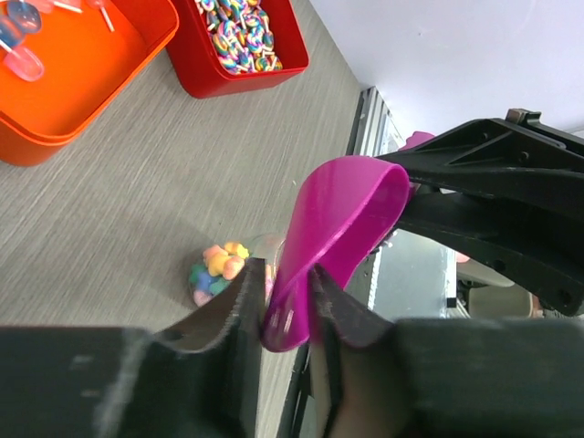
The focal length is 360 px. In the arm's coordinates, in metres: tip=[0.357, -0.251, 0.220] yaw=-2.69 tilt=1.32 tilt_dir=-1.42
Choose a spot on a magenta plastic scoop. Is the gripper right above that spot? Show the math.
Magenta plastic scoop: pixel (351, 200)
Where the gripper would land: (86, 296)
Error right in the image ≈ 0.002 m
Error up in the image ≈ 0.021 m
Image right, in the arm's axes = (cos(yaw), sin(yaw)) = (cos(-2.69), sin(-2.69)) = (-0.900, -0.436)
Image up, in the arm's axes = (-sin(yaw), cos(yaw)) = (0.436, -0.900)
Move = error right × image right + error up × image up = 0.002 × (-0.900, -0.436) + 0.021 × (0.436, -0.900) = (0.007, -0.020) m
New position = tip + move = (0.357, -0.251) + (0.007, -0.020) = (0.364, -0.271) m
Length of the move = √(0.007² + (-0.020)²) = 0.021 m
Lined up (within 0.02 m)? 0.021 ≥ 0.02, so no
